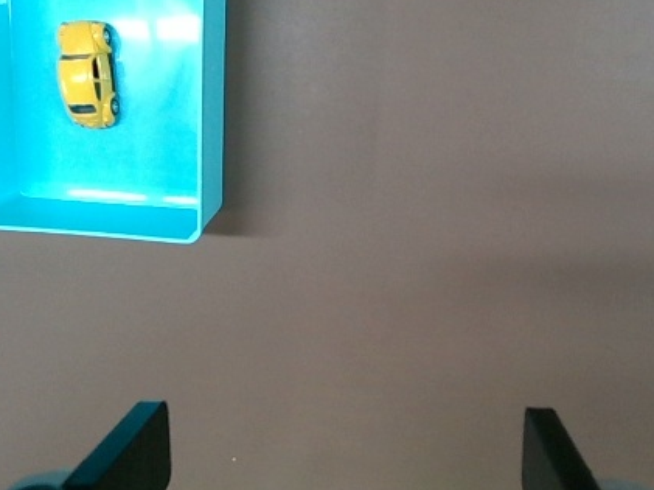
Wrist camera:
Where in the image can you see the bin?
(213, 52)

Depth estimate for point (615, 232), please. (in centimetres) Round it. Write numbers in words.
Sixty-two centimetres

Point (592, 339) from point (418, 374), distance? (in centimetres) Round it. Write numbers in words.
Twenty centimetres

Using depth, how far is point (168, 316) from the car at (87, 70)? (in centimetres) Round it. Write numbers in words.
Twenty-seven centimetres

